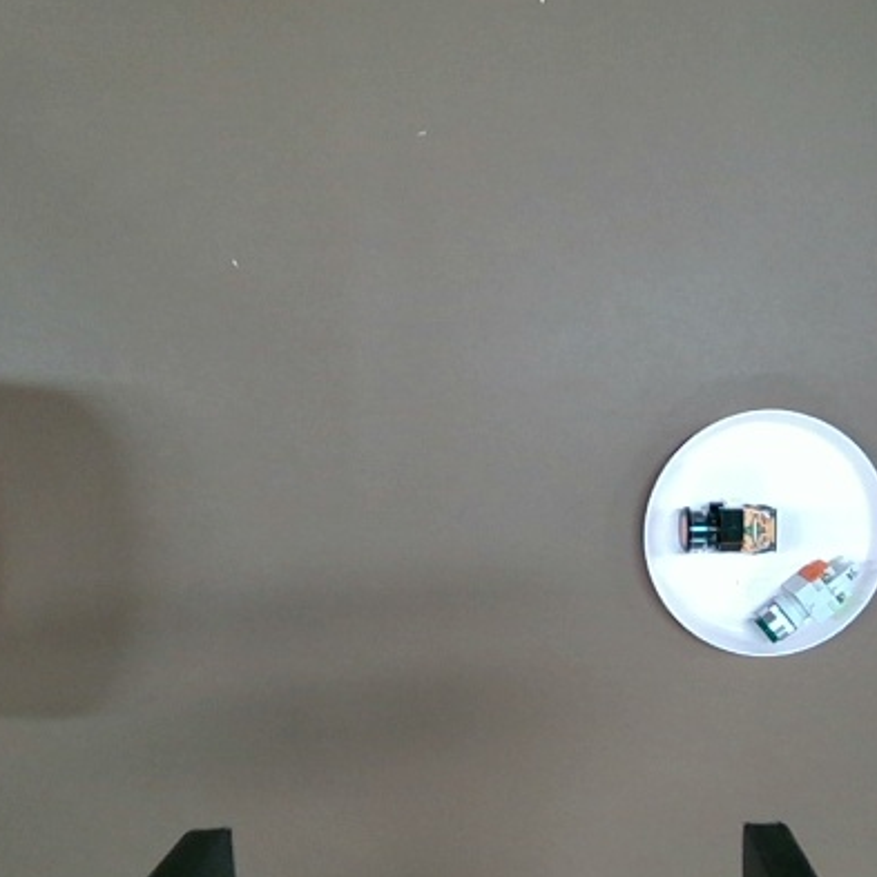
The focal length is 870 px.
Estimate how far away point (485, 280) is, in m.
0.64
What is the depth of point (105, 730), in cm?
66.9
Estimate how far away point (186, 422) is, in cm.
64.6
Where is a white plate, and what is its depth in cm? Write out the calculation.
Location: (791, 463)
Edge pixels: (767, 411), (767, 654)
Span in the image = 654 - 411 = 243 px
Physical span ≈ 18.2 cm
Distance = focal length × physical span / span in the image = 870 × 18.2 / 243 = 65.2 cm
